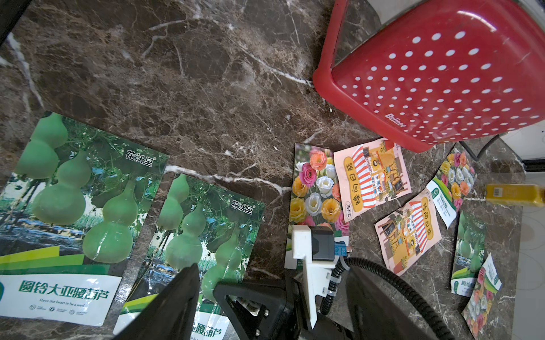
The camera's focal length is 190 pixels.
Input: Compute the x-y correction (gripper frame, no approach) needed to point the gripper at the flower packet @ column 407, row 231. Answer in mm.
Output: 269 mm to the right, 182 mm down.
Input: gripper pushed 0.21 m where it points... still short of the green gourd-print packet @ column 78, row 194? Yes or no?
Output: No.
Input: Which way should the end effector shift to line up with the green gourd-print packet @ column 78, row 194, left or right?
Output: Left.
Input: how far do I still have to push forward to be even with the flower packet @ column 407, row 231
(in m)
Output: 0.219 m.
